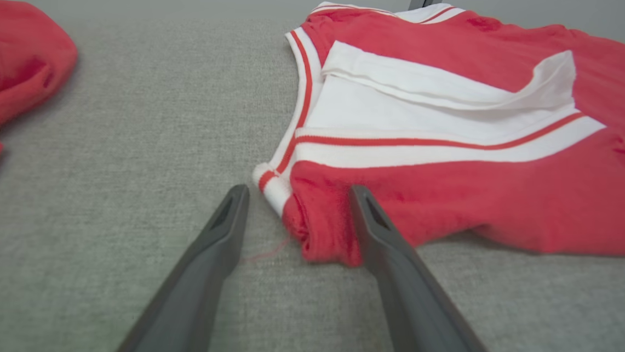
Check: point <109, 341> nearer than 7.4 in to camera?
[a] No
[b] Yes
[b] Yes
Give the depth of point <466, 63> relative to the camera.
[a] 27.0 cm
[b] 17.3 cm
[b] 17.3 cm
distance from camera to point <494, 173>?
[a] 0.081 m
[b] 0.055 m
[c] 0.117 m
[c] 0.117 m
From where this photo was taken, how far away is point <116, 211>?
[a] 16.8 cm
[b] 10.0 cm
[b] 10.0 cm
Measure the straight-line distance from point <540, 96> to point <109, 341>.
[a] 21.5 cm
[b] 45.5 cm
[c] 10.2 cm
[a] 21.5 cm
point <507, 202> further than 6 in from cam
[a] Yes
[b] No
[b] No
